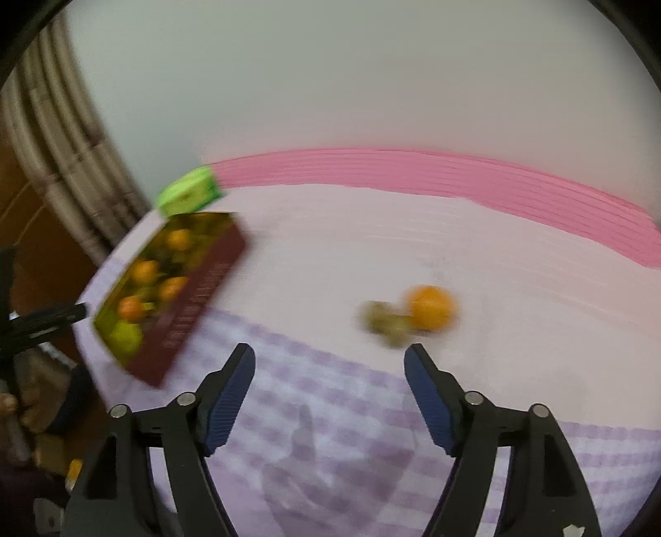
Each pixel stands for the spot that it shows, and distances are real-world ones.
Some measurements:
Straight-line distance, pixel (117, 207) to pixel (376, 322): 1.35 m.
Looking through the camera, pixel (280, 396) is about 0.19 m away.
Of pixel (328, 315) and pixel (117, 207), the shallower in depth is pixel (328, 315).
